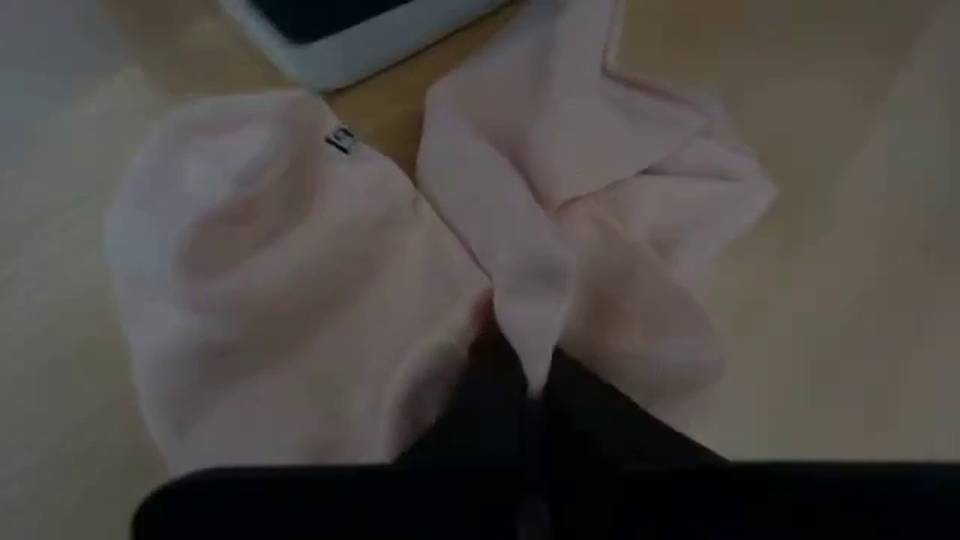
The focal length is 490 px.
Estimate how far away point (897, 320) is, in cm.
14.0
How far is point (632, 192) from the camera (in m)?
0.127
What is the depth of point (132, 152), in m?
0.117
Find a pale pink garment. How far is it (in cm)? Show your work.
Position in the image: (591, 179)
Edges: (487, 46), (713, 375)
Size in pixels = √((713 − 487)² + (375 − 46)²) = 399 px
True size ≈ 10.6 cm
Distance = focal length × true size / size in pixels = 490 × 10.6 / 399 = 13.0 cm
